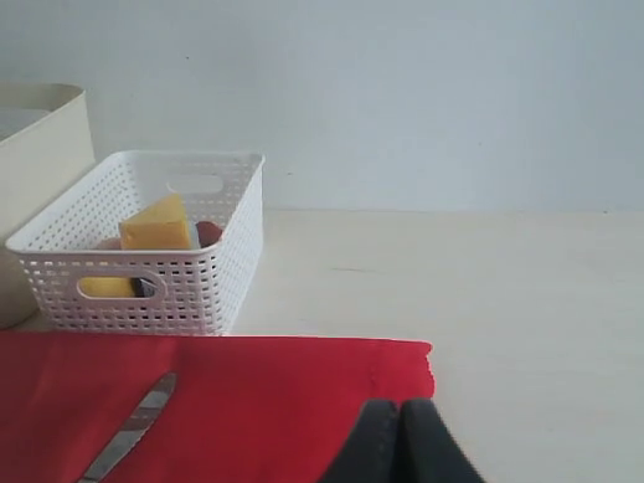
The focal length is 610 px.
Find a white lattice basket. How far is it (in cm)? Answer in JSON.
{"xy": [200, 284], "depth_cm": 43.5}
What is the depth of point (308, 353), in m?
0.438
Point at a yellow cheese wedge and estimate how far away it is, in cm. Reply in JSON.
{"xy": [158, 229], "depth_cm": 46.3}
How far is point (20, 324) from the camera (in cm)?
49.3
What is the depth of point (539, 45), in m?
0.604
